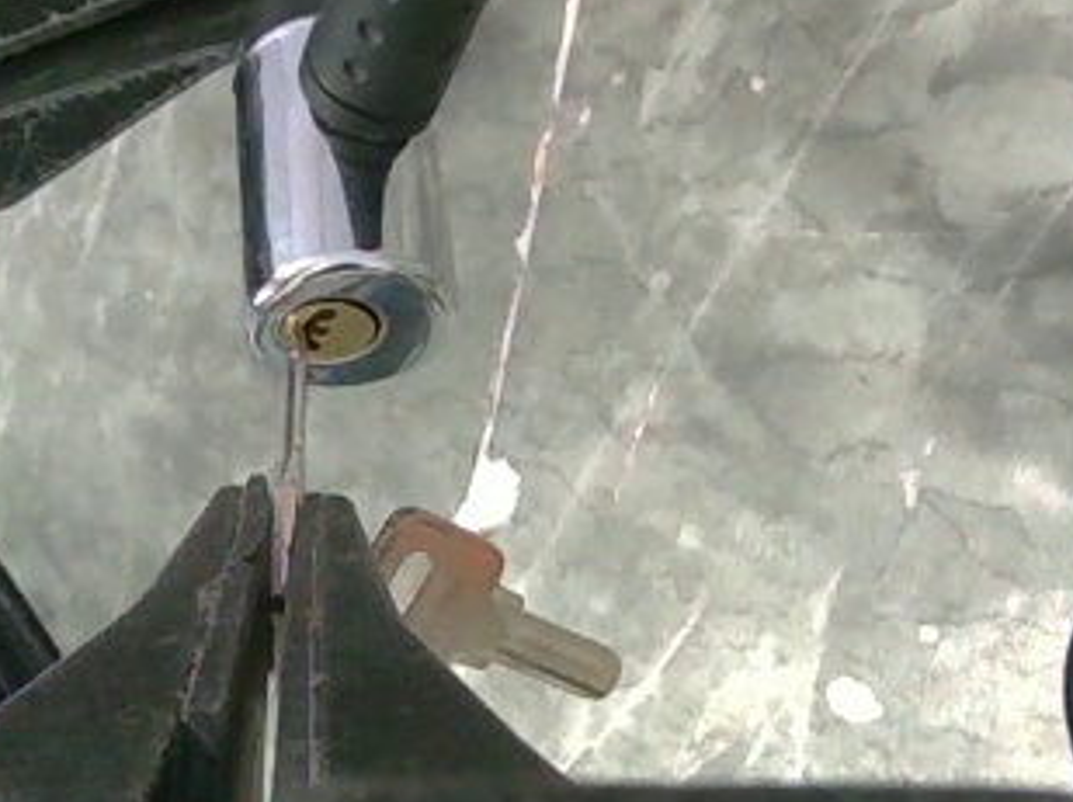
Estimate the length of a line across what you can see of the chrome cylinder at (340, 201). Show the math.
Physical size ≈ 2.3 cm
Endpoints: (241, 206), (438, 197)
Size in pixels = √((438 - 241)² + (206 - 197)²) = 197 px
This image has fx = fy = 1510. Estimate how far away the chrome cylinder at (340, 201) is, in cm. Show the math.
Depth = focal length · physical size / size in pixels = 1510 · 2.3 / 197 = 17.6 cm
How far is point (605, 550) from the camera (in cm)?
23.1
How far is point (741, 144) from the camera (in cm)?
20.8
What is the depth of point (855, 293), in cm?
19.0
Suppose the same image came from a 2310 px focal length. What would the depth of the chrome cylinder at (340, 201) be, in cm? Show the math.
Depth = focal length · physical size / size in pixels = 2310 · 2.3 / 197 = 27.0 cm
